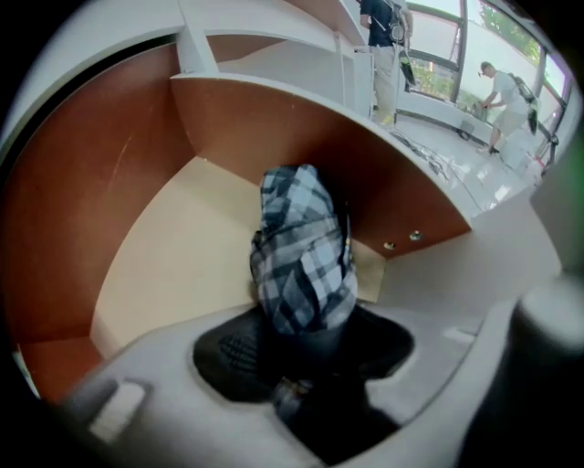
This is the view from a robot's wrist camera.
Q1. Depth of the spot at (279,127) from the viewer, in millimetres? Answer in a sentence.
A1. Measured from the camera, the spot at (279,127) is 82 millimeters away.

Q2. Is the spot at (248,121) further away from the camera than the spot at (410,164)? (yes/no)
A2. Yes.

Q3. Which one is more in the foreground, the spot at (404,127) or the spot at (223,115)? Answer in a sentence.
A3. Of the spot at (404,127) and the spot at (223,115), nearest the camera position is the spot at (223,115).

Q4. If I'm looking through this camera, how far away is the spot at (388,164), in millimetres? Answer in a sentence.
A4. From the lens, the spot at (388,164) is about 71 millimeters away.

